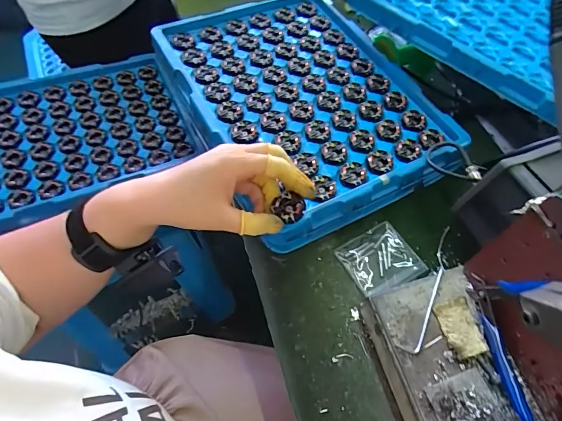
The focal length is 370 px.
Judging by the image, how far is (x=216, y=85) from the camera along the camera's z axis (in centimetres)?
48.4

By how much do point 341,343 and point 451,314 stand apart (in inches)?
4.26

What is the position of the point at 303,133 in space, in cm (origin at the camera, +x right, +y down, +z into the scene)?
(2.9, -9.2, 44.5)

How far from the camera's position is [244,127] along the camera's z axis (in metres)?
0.448

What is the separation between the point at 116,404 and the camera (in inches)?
10.65

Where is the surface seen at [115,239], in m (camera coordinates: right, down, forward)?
(-0.140, 0.025, 0.337)

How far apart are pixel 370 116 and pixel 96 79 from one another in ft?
1.667

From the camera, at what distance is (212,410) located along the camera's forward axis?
462 millimetres

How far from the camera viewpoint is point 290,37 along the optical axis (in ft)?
1.779

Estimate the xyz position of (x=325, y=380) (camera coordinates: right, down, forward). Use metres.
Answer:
(0.043, 0.158, 0.339)

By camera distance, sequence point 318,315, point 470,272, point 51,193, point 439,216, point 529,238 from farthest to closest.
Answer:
point 51,193 > point 439,216 > point 318,315 > point 470,272 > point 529,238

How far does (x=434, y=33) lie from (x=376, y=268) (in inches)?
11.28

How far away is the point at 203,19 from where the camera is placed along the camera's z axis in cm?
54.6

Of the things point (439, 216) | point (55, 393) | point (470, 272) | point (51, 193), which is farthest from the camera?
point (51, 193)

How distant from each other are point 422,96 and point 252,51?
239 millimetres

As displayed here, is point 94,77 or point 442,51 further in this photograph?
point 94,77

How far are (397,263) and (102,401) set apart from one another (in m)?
0.290

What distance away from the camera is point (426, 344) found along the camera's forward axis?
0.304 m

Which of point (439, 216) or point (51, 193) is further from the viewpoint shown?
point (51, 193)

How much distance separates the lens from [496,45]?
17.43 inches

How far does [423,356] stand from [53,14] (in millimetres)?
947

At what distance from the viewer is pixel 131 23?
0.845 metres

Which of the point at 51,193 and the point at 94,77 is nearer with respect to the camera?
the point at 51,193
